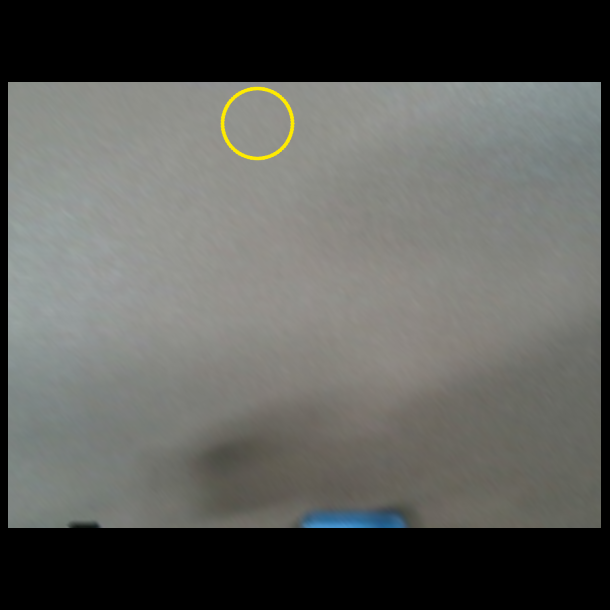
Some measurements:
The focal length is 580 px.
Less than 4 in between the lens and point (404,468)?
no
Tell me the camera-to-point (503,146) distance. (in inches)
6.3 in
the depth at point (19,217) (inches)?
6.6 in
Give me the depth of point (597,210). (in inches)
6.3 in
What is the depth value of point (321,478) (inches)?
6.8 in
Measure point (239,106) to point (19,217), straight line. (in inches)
2.8 in
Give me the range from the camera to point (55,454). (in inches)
7.0 in
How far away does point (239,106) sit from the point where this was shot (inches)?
6.4 in
